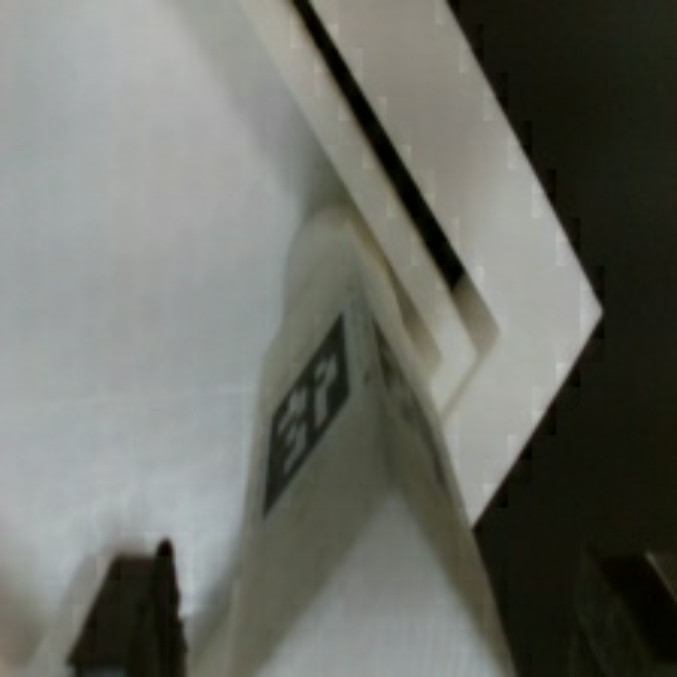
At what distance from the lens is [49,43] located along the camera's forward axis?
0.126 meters

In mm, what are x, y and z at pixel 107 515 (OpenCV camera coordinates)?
(-78, 34, 158)

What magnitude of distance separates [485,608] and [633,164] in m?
0.116

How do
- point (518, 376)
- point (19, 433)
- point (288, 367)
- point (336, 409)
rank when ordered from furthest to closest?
point (19, 433)
point (518, 376)
point (288, 367)
point (336, 409)

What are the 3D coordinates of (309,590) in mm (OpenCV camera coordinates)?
(-4, 19, 62)

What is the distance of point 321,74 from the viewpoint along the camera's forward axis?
0.107 metres

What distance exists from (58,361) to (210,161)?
0.059 meters

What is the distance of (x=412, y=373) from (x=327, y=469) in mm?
38

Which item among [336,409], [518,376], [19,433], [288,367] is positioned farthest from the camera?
[19,433]

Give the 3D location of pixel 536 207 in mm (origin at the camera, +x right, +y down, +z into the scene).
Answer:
(47, -17, 117)

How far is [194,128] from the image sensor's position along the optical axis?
13.4 centimetres

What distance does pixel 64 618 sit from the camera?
165 millimetres

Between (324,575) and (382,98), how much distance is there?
0.069m

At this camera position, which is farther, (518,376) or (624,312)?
(624,312)

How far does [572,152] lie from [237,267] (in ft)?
0.339

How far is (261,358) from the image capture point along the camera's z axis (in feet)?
0.495

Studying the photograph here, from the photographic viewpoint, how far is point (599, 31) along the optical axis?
5.45 inches

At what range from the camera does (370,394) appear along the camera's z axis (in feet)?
0.234

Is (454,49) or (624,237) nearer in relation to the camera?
(454,49)

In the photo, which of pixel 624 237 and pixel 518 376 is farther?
pixel 624 237

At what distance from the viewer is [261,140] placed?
136 millimetres

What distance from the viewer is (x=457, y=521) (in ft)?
0.265

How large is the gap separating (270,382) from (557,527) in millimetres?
120
